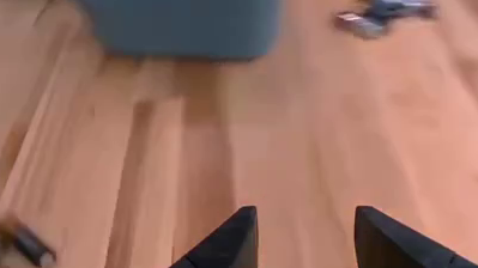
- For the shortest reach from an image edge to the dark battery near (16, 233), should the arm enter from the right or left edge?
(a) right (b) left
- (b)
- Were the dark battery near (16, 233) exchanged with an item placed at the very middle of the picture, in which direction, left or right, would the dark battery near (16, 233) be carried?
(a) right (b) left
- (a)
